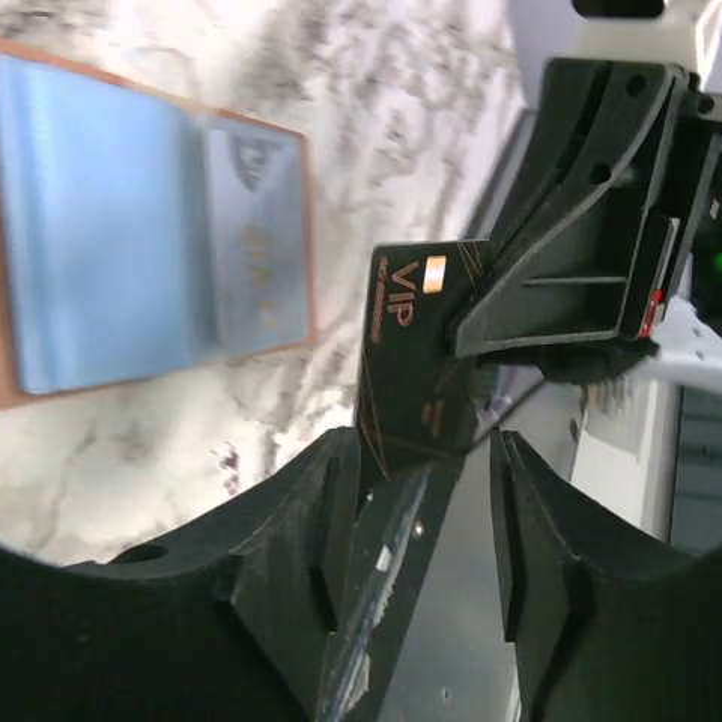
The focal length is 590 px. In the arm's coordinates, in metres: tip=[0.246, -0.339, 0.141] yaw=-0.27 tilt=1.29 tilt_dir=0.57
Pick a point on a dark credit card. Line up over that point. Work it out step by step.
Dark credit card: pixel (412, 409)
Where the gripper would land: (87, 413)
Error right in the picture ≈ 0.042 m
Error up in the picture ≈ 0.001 m
Picture right, in the arm's axes = (cos(yaw), sin(yaw)) = (cos(-0.27), sin(-0.27)) = (0.964, -0.267)
Picture up, in the arm's axes = (-sin(yaw), cos(yaw)) = (0.267, 0.964)
Move = error right × picture right + error up × picture up = 0.042 × (0.964, -0.267) + 0.001 × (0.267, 0.964) = (0.041, -0.010) m
Goal = tip + move = (0.246, -0.339) + (0.041, -0.010) = (0.287, -0.349) m
Length of the move = √(0.041² + (-0.010)²) = 0.042 m
Already lined up (within 0.02 m)? 0.042 ≥ 0.02, so no
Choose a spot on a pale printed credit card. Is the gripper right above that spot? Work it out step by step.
Pale printed credit card: pixel (256, 164)
Where the gripper would land: (87, 413)
Error right in the picture ≈ 0.068 m
Error up in the picture ≈ 0.097 m
Picture right, in the arm's axes = (cos(yaw), sin(yaw)) = (cos(-0.27), sin(-0.27)) = (0.964, -0.267)
Picture up, in the arm's axes = (-sin(yaw), cos(yaw)) = (0.267, 0.964)
Move = error right × picture right + error up × picture up = 0.068 × (0.964, -0.267) + 0.097 × (0.267, 0.964) = (0.091, 0.075) m
Goal = tip + move = (0.246, -0.339) + (0.091, 0.075) = (0.337, -0.264) m
Length of the move = √(0.091² + 0.075²) = 0.118 m
Lined up (within 0.02 m)? 0.118 ≥ 0.02, so no
